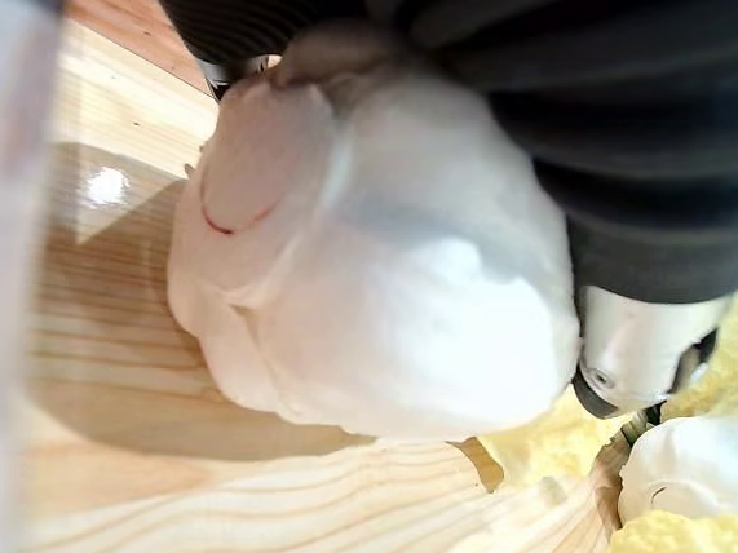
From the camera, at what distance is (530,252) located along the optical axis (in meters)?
0.065

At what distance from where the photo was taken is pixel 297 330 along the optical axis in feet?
0.254

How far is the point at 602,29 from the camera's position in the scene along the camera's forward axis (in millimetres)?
44

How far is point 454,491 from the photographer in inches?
5.85

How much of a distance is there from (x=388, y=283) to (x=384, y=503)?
0.293 feet

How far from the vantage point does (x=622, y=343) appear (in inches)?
2.70

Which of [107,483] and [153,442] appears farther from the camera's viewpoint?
[153,442]

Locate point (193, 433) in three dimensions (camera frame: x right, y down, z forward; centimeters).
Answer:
(-5.5, 4.9, 12.2)

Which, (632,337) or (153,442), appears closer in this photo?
(632,337)

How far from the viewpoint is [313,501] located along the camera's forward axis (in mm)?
110

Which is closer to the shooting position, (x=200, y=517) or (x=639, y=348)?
(x=639, y=348)

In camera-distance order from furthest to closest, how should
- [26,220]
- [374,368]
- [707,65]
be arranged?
[26,220] → [374,368] → [707,65]

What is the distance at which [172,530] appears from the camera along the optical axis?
0.364 ft

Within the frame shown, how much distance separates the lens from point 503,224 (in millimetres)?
63

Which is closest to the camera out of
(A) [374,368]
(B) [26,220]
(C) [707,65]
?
(C) [707,65]

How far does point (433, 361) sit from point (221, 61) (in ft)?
0.248

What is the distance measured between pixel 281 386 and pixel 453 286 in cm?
4.9

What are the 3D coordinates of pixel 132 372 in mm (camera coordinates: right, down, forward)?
(-59, 24, 98)

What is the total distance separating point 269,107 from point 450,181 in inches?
1.41

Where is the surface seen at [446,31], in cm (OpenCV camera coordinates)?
(1.2, -3.9, 6.2)

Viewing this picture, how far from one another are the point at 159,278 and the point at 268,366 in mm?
48

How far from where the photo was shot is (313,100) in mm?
64

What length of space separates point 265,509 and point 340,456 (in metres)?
0.026
